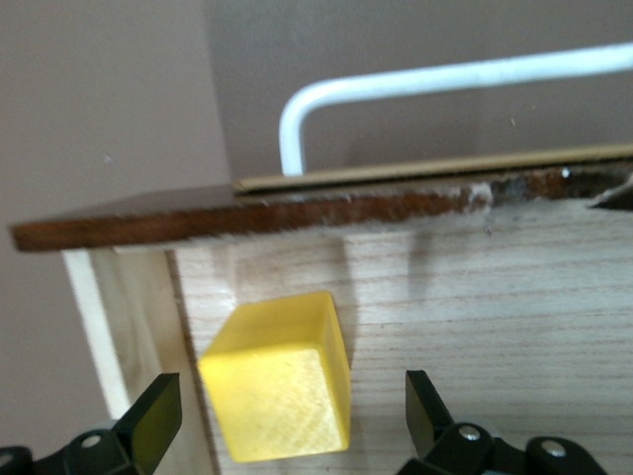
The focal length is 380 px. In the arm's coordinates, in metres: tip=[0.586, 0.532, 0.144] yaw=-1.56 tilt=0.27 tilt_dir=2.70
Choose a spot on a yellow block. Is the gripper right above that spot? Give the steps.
Yellow block: pixel (283, 380)
Spot straight below the gripper: (293, 378)
Error right in the picture ≈ 0.001 m
Error up in the picture ≈ 0.021 m
Picture right, in the arm's axes = (cos(yaw), sin(yaw)) = (cos(-1.56), sin(-1.56)) = (0.011, -1.000)
Picture up, in the arm's axes = (-sin(yaw), cos(yaw)) = (1.000, 0.011)
Move = error right × picture right + error up × picture up = 0.001 × (0.011, -1.000) + 0.021 × (1.000, 0.011) = (0.021, -0.001) m
Goal = tip + move = (0.586, 0.532) + (0.021, -0.001) = (0.607, 0.531) m
Distance to move = √(0.021² + (-0.001)²) = 0.021 m
Lined up (within 0.02 m)? 0.021 ≥ 0.02, so no
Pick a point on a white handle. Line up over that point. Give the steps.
White handle: pixel (414, 84)
Spot straight below the gripper: (293, 378)
Error right in the picture ≈ 0.058 m
Error up in the picture ≈ 0.119 m
Picture right, in the arm's axes = (cos(yaw), sin(yaw)) = (cos(-1.56), sin(-1.56)) = (0.011, -1.000)
Picture up, in the arm's axes = (-sin(yaw), cos(yaw)) = (1.000, 0.011)
Move = error right × picture right + error up × picture up = 0.058 × (0.011, -1.000) + 0.119 × (1.000, 0.011) = (0.120, -0.057) m
Goal = tip + move = (0.586, 0.532) + (0.120, -0.057) = (0.706, 0.475) m
Distance to move = √(0.120² + (-0.057)²) = 0.133 m
Lined up already (within 0.02 m)? 0.133 ≥ 0.02, so no
